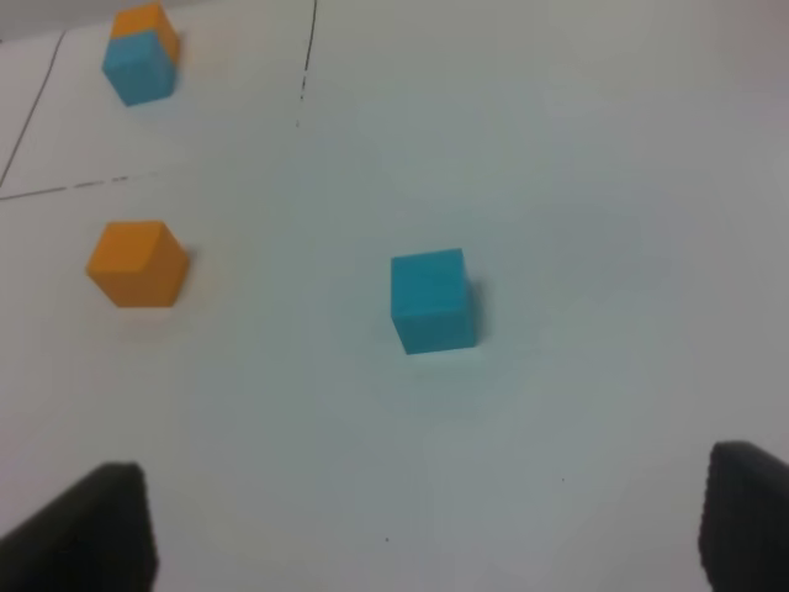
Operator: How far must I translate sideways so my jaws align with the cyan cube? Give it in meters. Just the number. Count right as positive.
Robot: 0.017
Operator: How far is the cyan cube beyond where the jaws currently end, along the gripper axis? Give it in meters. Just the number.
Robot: 0.257
